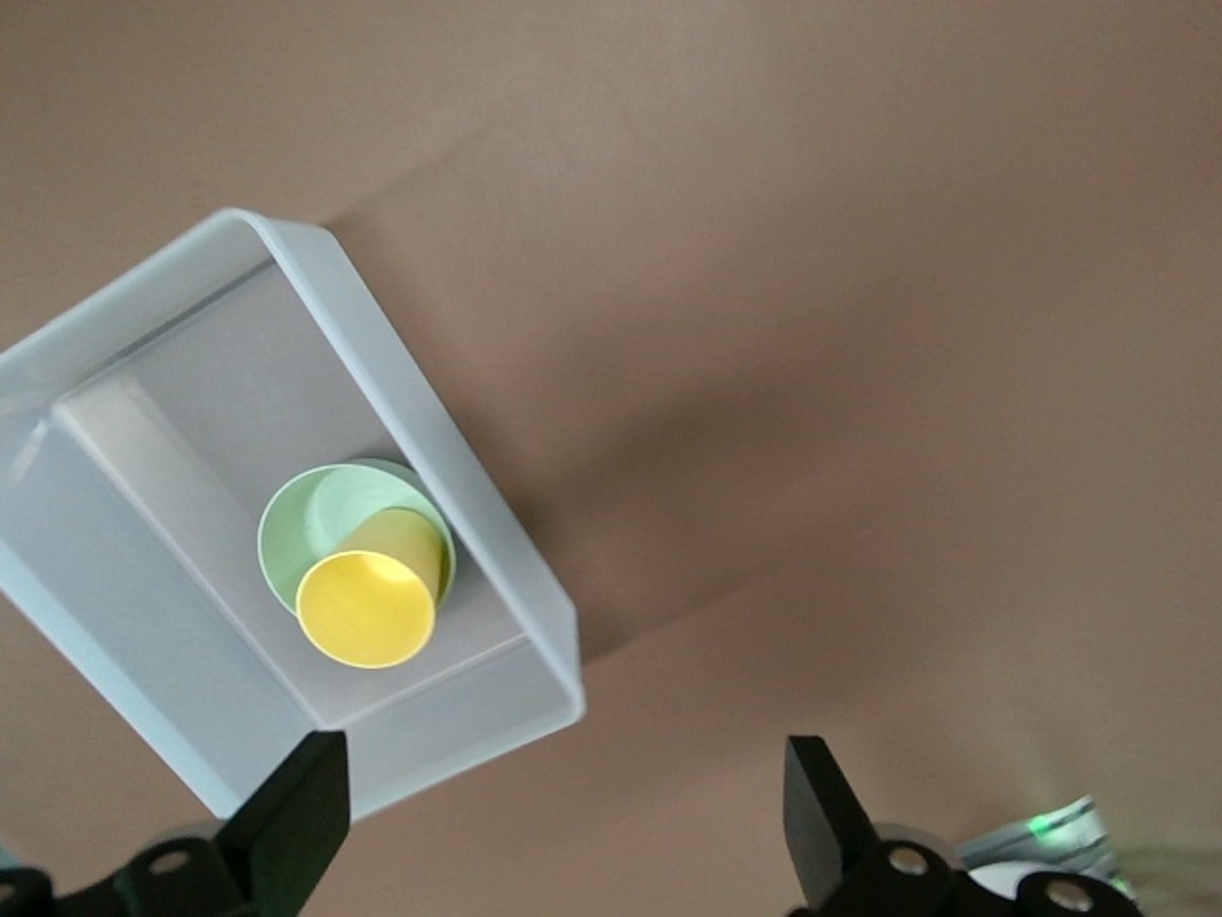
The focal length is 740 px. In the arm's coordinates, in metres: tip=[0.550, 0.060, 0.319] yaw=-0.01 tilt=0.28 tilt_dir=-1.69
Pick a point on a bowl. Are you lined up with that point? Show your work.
Bowl: at (316, 520)
Where the gripper would land: (614, 382)
Error right in the picture: about -0.204 m
Error up in the picture: about -0.093 m
Picture right, in the arm's axes = (cos(yaw), sin(yaw)) = (cos(-0.01), sin(-0.01)) = (1.000, -0.010)
Picture up, in the arm's axes = (-sin(yaw), cos(yaw)) = (0.010, 1.000)
Move = error right * picture right + error up * picture up = -0.204 * (1.000, -0.010) + (-0.093) * (0.010, 1.000) = (-0.205, -0.091) m
New position = tip + move = (0.550, 0.060) + (-0.205, -0.091) = (0.345, -0.031) m
Length of the move = sqrt((-0.205)^2 + (-0.091)^2) = 0.224 m
Lined up (within 0.02 m)? 0.224 >= 0.02, so no
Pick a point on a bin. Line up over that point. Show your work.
Bin: at (382, 354)
Where the gripper would land: (614, 382)
Error right in the picture: about -0.126 m
Error up in the picture: about 0.031 m
Picture right, in the arm's axes = (cos(yaw), sin(yaw)) = (cos(-0.01), sin(-0.01)) = (1.000, -0.010)
Picture up, in the arm's axes = (-sin(yaw), cos(yaw)) = (0.010, 1.000)
Move = error right * picture right + error up * picture up = -0.126 * (1.000, -0.010) + 0.031 * (0.010, 1.000) = (-0.126, 0.032) m
New position = tip + move = (0.550, 0.060) + (-0.126, 0.032) = (0.424, 0.092) m
Length of the move = sqrt((-0.126)^2 + 0.032^2) = 0.130 m
Lined up to begin with (within 0.02 m)? 0.130 >= 0.02, so no
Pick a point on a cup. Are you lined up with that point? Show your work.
Cup: at (367, 602)
Where the gripper would land: (614, 382)
Error right in the picture: about -0.148 m
Error up in the picture: about -0.115 m
Picture right, in the arm's axes = (cos(yaw), sin(yaw)) = (cos(-0.01), sin(-0.01)) = (1.000, -0.010)
Picture up, in the arm's axes = (-sin(yaw), cos(yaw)) = (0.010, 1.000)
Move = error right * picture right + error up * picture up = -0.148 * (1.000, -0.010) + (-0.115) * (0.010, 1.000) = (-0.149, -0.114) m
New position = tip + move = (0.550, 0.060) + (-0.149, -0.114) = (0.401, -0.054) m
Length of the move = sqrt((-0.149)^2 + (-0.114)^2) = 0.188 m
Lined up (within 0.02 m)? 0.188 >= 0.02, so no
